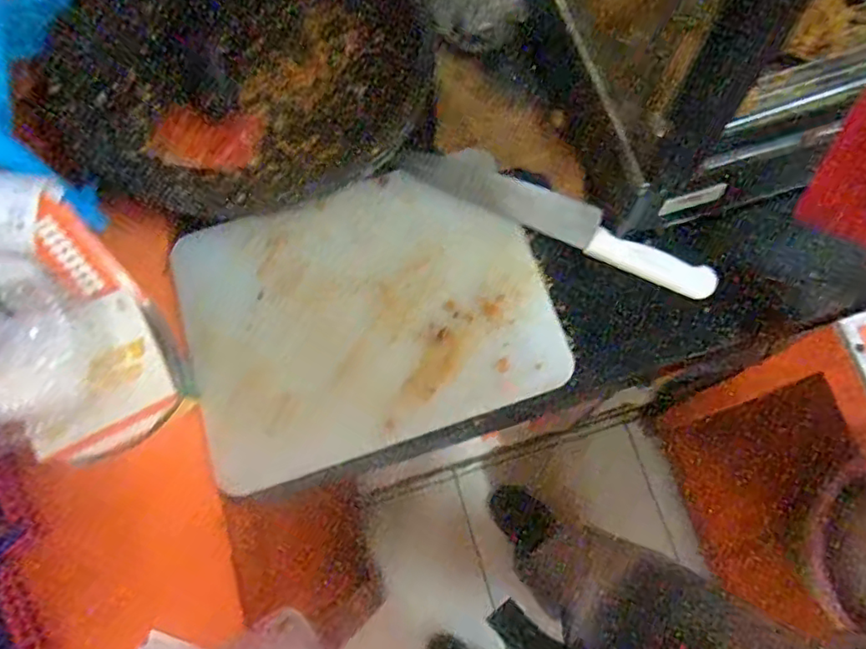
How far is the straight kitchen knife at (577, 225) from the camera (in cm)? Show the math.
Edge pixels: (410, 152), (717, 286)
True size across the line of sight ≈ 35.5 cm
Size in pixels = √((717 - 410)² + (286 - 152)²) = 335 px
Focal length ≈ 610 px
Distance = focal length × true size / size in pixels = 610 × 35.5 / 335 = 64.6 cm
